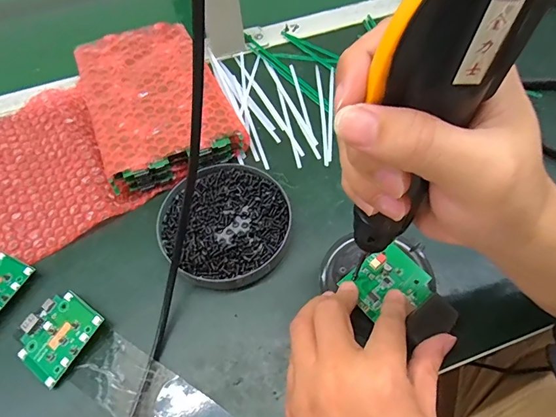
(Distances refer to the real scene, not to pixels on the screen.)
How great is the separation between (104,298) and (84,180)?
0.120 metres

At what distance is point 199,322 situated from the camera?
1.016 ft

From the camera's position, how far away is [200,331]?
1.003ft

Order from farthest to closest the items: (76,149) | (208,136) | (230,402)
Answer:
(76,149) > (208,136) > (230,402)

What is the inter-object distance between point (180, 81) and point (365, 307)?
0.287m

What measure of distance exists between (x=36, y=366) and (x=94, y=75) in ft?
0.936

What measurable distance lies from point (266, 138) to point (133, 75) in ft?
0.516

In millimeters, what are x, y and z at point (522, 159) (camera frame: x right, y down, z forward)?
(94, -19, 149)

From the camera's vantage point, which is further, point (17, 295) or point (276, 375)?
point (17, 295)

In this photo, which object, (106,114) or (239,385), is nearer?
(239,385)

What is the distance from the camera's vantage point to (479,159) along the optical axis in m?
0.143

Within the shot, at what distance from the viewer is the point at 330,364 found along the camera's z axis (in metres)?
0.230

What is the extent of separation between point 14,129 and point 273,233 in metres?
0.317

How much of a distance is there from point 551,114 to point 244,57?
0.343 metres

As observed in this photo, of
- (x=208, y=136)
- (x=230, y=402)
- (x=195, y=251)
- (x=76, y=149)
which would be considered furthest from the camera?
(x=76, y=149)

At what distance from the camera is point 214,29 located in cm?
44.9

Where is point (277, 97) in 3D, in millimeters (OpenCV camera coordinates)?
(-1, -124, 438)

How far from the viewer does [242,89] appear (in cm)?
44.7

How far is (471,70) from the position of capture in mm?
131

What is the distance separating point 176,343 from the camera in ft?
0.985

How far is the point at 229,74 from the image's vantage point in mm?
456

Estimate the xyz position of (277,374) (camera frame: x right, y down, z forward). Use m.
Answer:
(0.000, 0.122, 0.287)

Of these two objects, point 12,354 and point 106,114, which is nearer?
point 12,354
